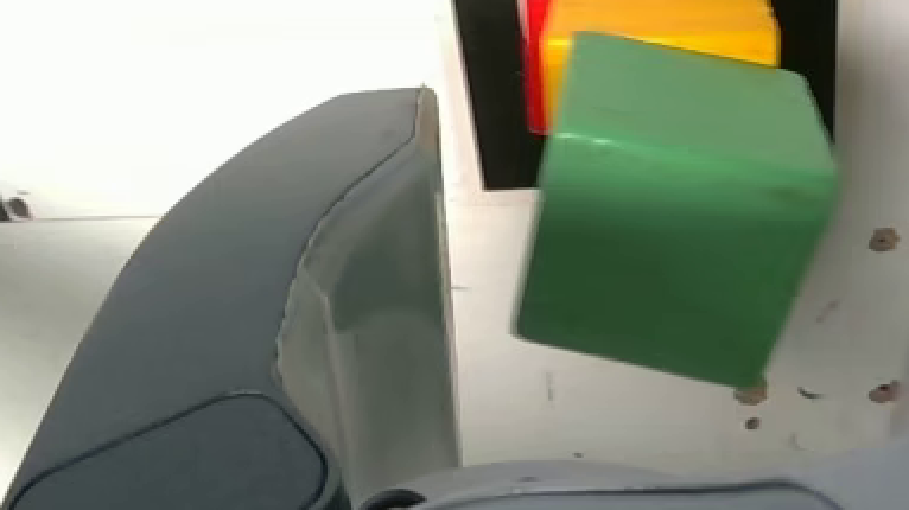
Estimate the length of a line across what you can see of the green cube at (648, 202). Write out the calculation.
Actual size ≈ 3.7 cm
Opposite edges: (542, 178), (817, 242)
Apparent size = √((817 − 542)² + (242 − 178)²) = 282 px
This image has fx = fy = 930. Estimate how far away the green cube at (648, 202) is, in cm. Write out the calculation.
Depth = focal length × actual size / apparent size = 930 × 3.7 / 282 = 12.2 cm
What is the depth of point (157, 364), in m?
0.08
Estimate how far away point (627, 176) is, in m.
0.12
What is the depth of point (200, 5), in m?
0.27
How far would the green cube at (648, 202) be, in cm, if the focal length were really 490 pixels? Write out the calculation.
Depth = focal length × actual size / apparent size = 490 × 3.7 / 282 = 6.4 cm
